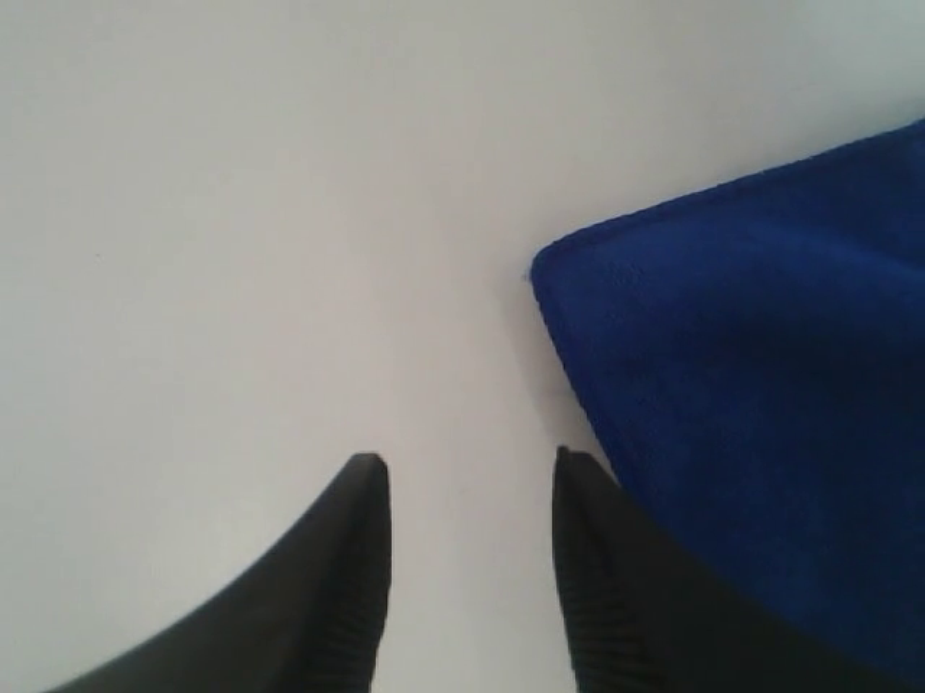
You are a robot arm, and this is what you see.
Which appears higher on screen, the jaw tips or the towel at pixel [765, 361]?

the towel at pixel [765, 361]

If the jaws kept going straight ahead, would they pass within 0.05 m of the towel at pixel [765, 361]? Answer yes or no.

no

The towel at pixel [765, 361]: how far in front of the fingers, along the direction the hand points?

around 7.8 cm

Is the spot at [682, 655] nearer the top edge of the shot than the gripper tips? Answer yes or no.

no

